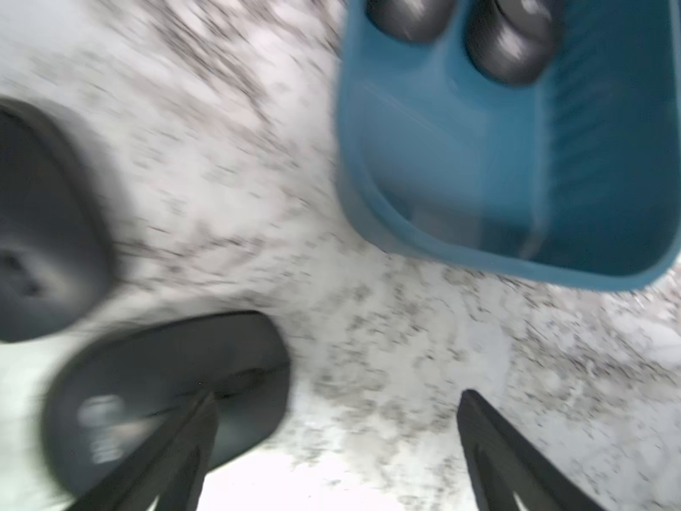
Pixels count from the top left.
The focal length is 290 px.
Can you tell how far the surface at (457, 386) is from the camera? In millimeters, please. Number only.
165
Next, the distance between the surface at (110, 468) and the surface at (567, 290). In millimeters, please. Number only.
259
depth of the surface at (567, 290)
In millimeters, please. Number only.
190
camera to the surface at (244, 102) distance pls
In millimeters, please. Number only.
160
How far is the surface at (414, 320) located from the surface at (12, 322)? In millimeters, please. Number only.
179
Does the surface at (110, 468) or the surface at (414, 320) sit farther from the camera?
surface at (414, 320)
